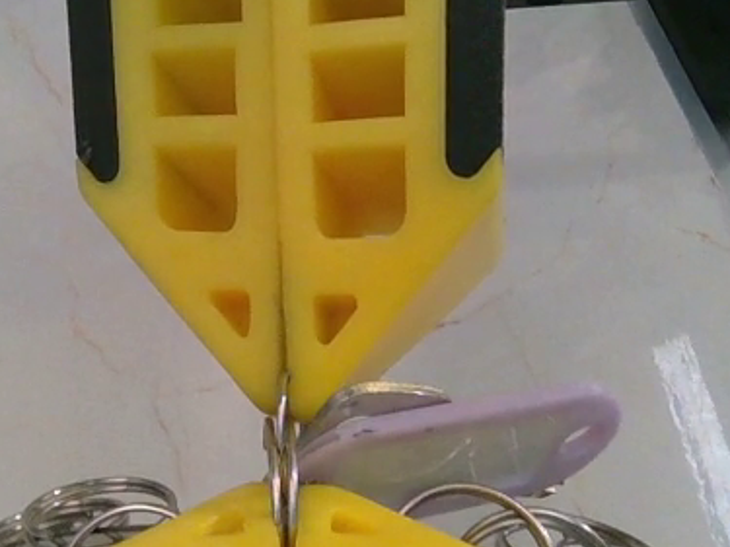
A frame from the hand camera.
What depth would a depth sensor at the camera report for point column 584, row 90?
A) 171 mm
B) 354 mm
B) 354 mm
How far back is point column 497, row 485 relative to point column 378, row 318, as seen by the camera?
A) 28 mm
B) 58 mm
A) 28 mm
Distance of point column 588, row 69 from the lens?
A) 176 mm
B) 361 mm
B) 361 mm
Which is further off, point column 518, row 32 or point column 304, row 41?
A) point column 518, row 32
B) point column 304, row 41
A) point column 518, row 32
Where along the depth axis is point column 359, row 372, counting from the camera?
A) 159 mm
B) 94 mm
B) 94 mm
